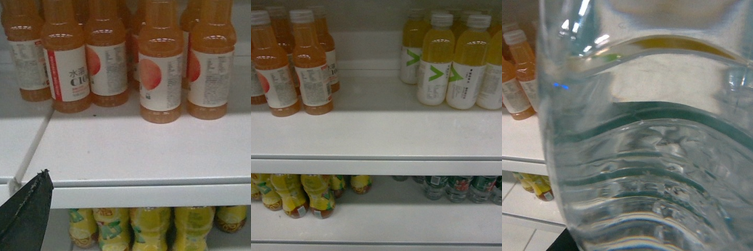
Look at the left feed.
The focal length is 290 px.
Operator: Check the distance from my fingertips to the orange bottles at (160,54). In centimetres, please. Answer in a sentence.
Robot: The separation between the fingertips and the orange bottles at (160,54) measures 30cm.
